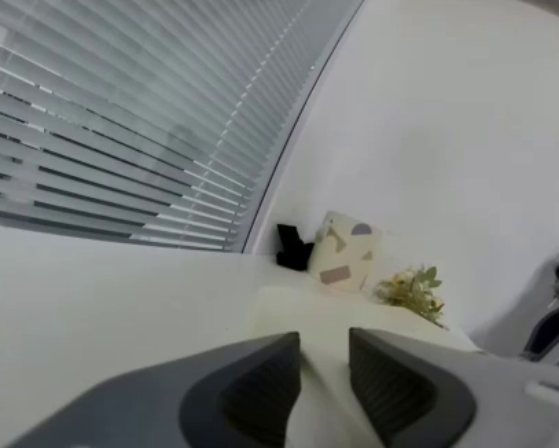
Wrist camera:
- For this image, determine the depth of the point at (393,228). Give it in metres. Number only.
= 0.611
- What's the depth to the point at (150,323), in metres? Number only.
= 0.152
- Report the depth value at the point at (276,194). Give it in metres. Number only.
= 0.553
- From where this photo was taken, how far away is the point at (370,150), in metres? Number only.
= 0.698
